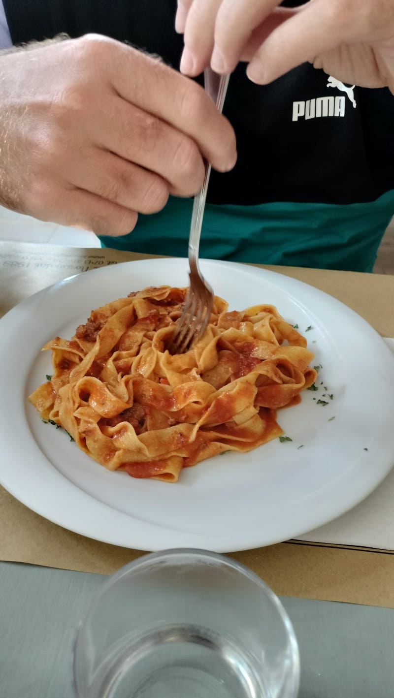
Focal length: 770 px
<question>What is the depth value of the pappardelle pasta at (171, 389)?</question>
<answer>That's 0.49 metres.</answer>
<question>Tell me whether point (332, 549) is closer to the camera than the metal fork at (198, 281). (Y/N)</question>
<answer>Y</answer>
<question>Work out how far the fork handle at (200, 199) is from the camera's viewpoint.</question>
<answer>Its depth is about 0.47 metres.</answer>
